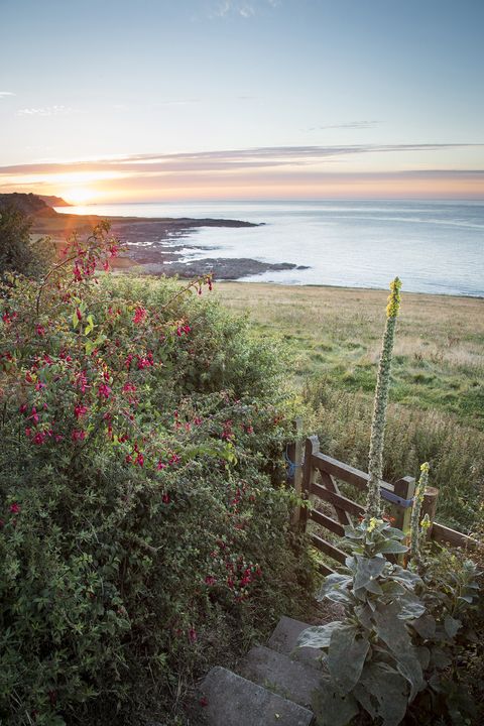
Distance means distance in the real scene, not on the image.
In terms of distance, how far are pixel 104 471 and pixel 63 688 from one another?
113cm

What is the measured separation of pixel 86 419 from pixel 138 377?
3.91ft

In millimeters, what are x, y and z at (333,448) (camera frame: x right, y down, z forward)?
(1627, 1519, 9422)

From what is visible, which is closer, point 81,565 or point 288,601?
point 81,565

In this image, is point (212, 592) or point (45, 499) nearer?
point (45, 499)

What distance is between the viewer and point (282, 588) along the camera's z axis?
18.0 feet

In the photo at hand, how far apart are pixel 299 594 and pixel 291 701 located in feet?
7.22

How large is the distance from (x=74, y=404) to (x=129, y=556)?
1026mm

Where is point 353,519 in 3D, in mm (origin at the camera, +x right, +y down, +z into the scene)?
(1510, 2125, 7160)

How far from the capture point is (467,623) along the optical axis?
335 cm

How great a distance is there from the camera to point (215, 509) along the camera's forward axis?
388cm

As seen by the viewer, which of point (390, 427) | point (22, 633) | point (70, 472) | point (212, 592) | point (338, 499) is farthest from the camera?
point (390, 427)

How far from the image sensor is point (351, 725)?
3322 mm

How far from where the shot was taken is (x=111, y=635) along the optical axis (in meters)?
2.93

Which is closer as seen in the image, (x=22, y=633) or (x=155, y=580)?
(x=22, y=633)

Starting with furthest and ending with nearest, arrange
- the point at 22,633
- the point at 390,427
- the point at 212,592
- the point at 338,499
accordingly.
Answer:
the point at 390,427, the point at 338,499, the point at 212,592, the point at 22,633

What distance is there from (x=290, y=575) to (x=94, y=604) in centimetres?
322

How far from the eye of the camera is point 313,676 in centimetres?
416

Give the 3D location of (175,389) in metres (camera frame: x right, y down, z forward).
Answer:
(-0.73, 0.30, 5.87)

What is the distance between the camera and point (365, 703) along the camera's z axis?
3137 millimetres

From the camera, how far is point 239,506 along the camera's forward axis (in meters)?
4.91

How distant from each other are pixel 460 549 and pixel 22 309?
151 inches

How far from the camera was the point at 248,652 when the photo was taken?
14.4ft
